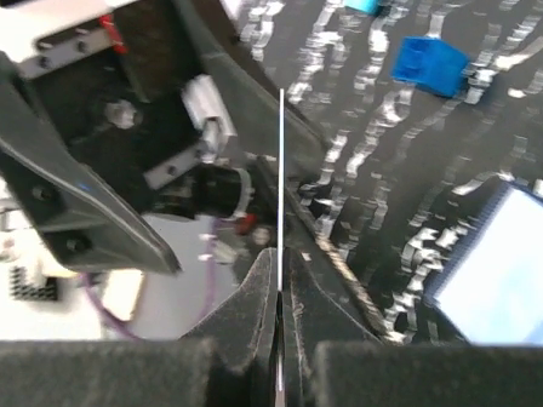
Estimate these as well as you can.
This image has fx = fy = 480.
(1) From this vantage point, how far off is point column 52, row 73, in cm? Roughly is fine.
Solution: 24
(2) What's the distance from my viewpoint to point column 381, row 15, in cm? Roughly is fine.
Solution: 44
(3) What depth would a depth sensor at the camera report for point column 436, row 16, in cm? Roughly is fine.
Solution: 39
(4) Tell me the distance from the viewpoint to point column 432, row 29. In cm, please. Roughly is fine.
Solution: 39
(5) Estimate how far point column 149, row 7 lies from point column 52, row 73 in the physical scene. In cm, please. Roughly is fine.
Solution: 6
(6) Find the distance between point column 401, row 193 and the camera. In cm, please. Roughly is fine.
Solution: 39
